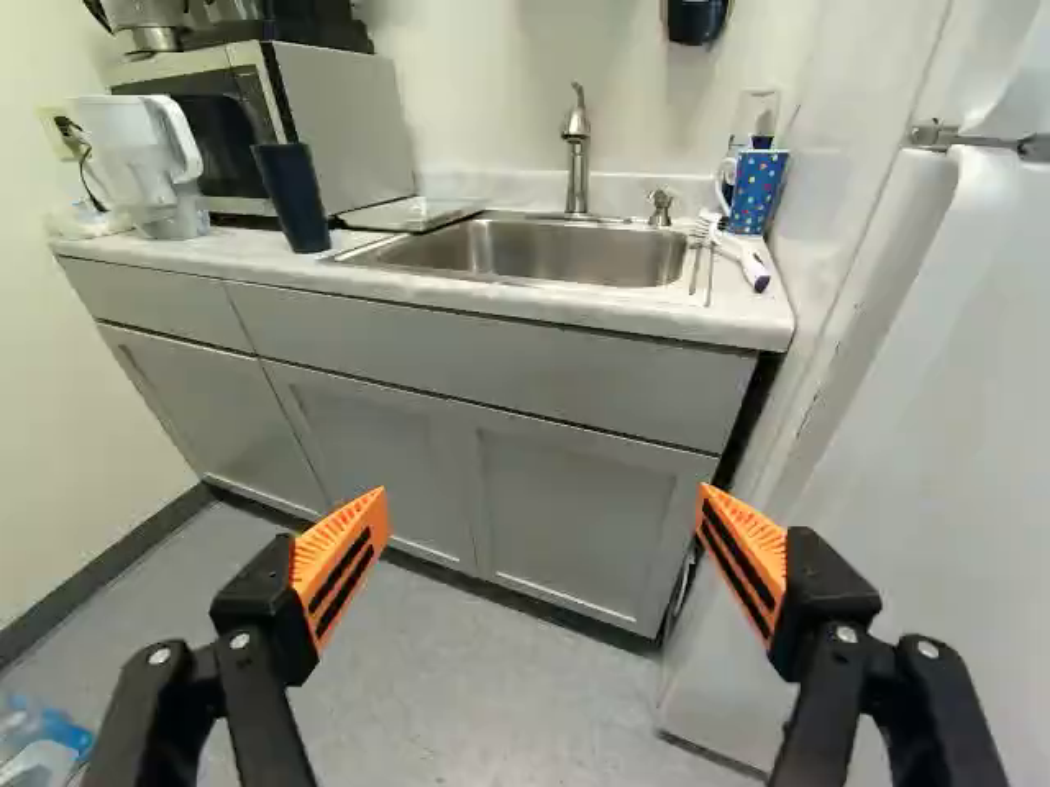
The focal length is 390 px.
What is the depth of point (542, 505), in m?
0.739
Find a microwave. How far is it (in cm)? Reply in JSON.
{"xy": [246, 94], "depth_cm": 69.2}
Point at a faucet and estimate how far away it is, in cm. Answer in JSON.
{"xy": [578, 127], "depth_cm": 79.8}
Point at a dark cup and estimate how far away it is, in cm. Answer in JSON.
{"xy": [286, 164], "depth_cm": 60.3}
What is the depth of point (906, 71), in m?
0.263
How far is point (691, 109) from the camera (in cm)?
81.1
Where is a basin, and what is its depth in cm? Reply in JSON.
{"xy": [486, 246], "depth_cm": 95.4}
